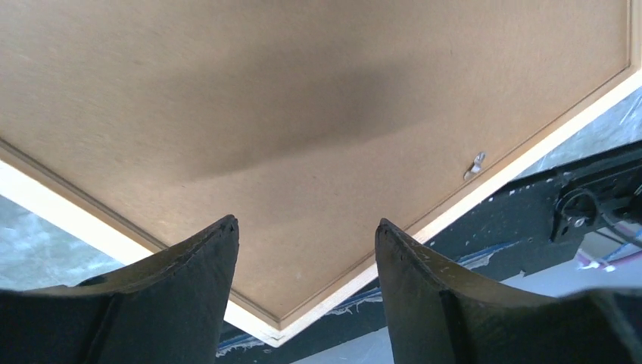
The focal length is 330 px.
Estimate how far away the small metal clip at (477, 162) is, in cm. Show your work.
Real size ≈ 2.2 cm
Endpoints: (467, 179), (484, 153)
Apparent size = √((484 - 467)² + (179 - 153)²) = 31 px
Depth = focal length · real size / apparent size = 330 · 2.2 / 31 = 23.4 cm
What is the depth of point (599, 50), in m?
0.21
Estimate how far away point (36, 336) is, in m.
0.05
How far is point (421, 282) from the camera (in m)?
0.08
